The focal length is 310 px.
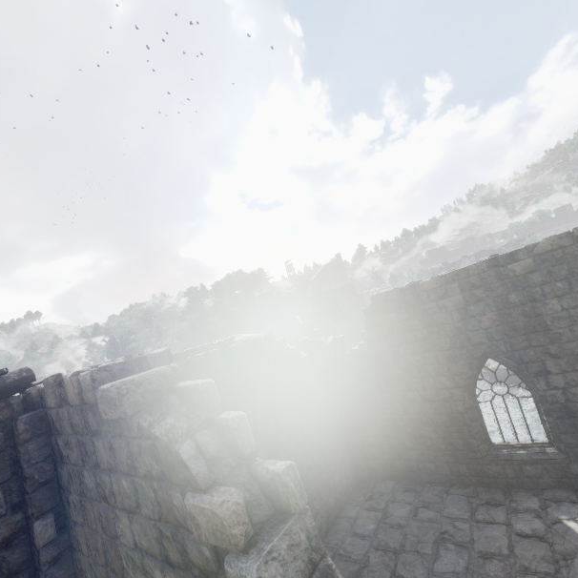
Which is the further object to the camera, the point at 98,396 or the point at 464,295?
the point at 464,295

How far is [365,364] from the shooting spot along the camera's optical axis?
1184cm

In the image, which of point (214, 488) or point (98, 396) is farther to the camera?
point (98, 396)

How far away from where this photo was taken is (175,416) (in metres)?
3.01

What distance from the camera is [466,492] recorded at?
9.83 m

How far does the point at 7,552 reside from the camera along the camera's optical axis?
4220 mm

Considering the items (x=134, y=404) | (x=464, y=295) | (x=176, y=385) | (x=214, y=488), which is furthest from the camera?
(x=464, y=295)

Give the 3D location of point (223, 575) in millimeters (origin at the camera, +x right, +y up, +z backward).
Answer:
(-535, -2342, -2462)

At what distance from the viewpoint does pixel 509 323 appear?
30.2 ft

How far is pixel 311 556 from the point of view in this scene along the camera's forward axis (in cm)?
251

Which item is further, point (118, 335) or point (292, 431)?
point (118, 335)

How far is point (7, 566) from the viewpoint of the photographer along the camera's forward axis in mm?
4181

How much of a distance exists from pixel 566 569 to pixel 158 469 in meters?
9.24

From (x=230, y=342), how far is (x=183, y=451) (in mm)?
13234

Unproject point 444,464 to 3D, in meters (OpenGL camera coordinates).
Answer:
(5.30, -6.02, -10.50)

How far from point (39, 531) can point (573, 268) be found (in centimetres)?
1259

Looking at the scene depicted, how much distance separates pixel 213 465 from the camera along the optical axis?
8.75ft

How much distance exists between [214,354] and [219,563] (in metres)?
5.78

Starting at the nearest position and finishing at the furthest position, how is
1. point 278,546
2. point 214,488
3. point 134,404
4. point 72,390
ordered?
point 278,546 → point 214,488 → point 134,404 → point 72,390

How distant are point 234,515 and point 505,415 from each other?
29.3 m

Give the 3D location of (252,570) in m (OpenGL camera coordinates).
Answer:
(-0.26, -2.01, -2.16)

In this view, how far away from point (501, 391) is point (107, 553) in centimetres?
3155

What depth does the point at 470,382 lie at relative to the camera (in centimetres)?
992
